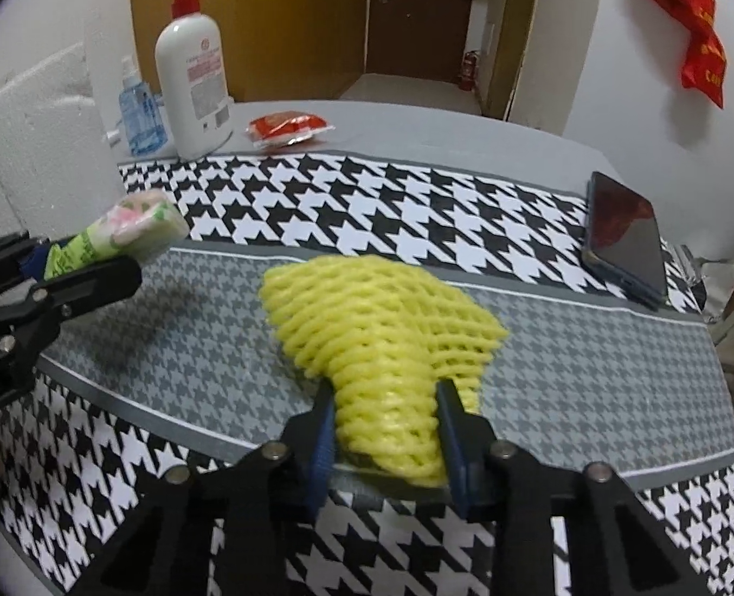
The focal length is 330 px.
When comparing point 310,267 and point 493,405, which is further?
point 493,405

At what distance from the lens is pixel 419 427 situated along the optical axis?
0.308 feet

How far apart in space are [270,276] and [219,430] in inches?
2.81

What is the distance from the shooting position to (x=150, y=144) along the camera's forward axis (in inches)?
11.86

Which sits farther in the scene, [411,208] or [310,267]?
[411,208]

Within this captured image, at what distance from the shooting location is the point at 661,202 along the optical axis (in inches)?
37.83

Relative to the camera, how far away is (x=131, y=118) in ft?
0.88

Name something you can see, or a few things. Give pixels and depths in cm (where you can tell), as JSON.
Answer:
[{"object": "pack", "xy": [137, 226], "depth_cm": 10.4}, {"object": "yellow foam fruit net", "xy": [381, 312]}, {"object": "small blue bottle", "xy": [140, 112], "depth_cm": 26.8}]

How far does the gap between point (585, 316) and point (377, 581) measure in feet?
0.57

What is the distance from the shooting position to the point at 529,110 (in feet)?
4.19

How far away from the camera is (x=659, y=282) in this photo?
6.69 inches

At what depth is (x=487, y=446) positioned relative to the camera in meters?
0.08

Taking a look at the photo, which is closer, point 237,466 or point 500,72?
point 237,466

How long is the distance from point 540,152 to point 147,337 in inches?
15.16

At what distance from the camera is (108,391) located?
0.13 meters

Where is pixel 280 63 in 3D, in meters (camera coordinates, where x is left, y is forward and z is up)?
(0.465, 1.360, 1.208)

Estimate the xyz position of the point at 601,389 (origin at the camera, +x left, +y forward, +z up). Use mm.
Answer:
(-121, 136, -47)

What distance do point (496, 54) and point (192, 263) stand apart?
2.71 m
